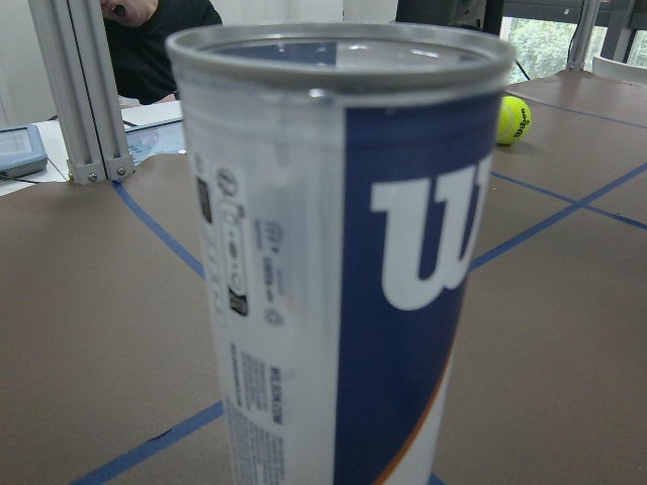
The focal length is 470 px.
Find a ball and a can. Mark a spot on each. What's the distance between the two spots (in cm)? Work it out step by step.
Ball: pixel (516, 116), depth ~ 66.7 cm
Can: pixel (340, 138), depth ~ 8.3 cm
Difference in the image plane ~ 31.6 cm
Depth difference = 66.7 - 8.3 = 58.4 cm
Straight-line distance = sqrt(difference in the image plane**2 + depth difference**2) = sqrt(31.6**2 + 58.4**2) = 66.4 cm
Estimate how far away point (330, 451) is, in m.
0.12
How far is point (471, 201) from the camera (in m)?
0.10
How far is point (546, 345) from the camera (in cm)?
33.0
